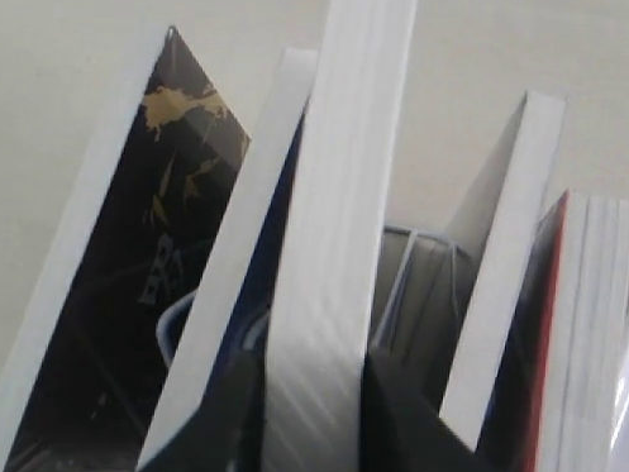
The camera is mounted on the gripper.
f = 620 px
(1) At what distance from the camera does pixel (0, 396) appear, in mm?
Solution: About 170 millimetres.
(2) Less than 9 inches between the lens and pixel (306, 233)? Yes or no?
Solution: Yes.
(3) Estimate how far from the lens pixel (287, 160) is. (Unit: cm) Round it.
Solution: About 18 centimetres.
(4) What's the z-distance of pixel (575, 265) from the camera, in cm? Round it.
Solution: About 16 centimetres.
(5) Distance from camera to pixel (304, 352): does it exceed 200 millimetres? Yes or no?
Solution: No.
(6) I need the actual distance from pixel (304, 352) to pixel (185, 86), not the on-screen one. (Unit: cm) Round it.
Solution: About 14 centimetres.
